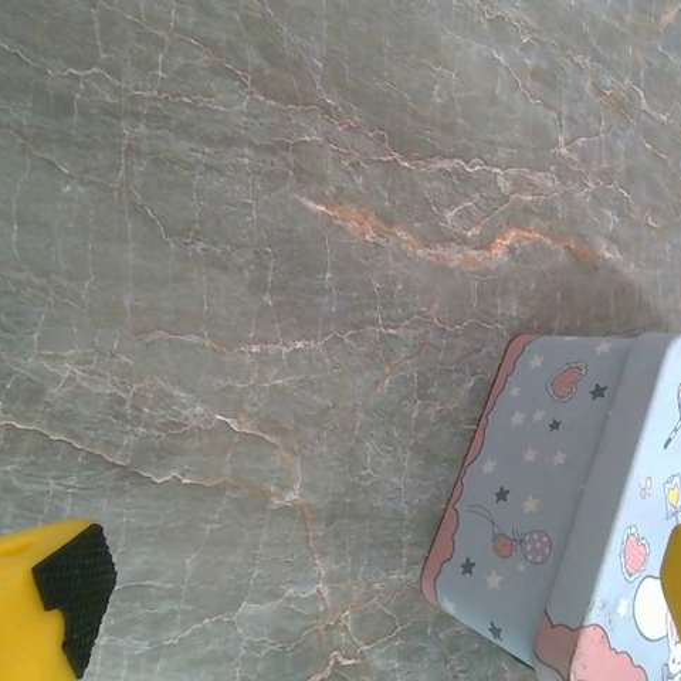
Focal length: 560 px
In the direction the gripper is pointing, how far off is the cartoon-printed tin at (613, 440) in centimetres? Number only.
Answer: 8.8
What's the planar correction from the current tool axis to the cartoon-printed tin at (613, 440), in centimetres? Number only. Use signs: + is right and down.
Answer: [+7.8, +4.1]
